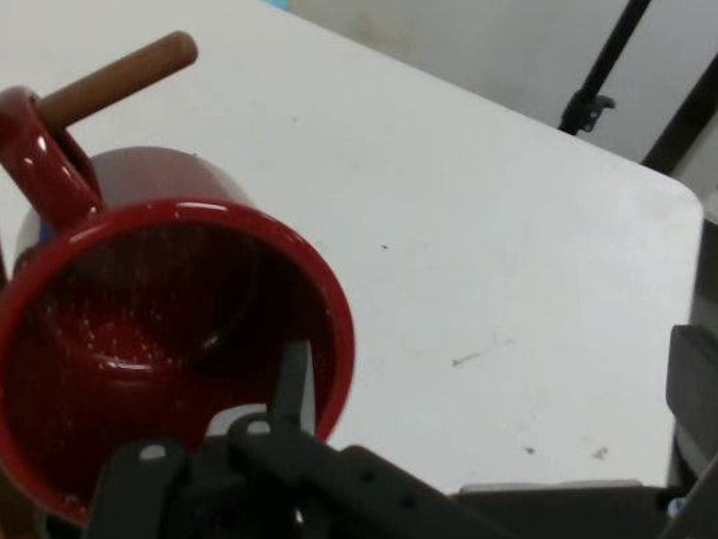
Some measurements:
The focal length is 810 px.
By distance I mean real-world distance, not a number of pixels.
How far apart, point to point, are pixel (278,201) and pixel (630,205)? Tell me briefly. Looks like 0.292 m.
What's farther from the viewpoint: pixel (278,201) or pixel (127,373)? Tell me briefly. That's pixel (278,201).
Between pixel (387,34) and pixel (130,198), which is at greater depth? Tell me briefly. It would be pixel (387,34).
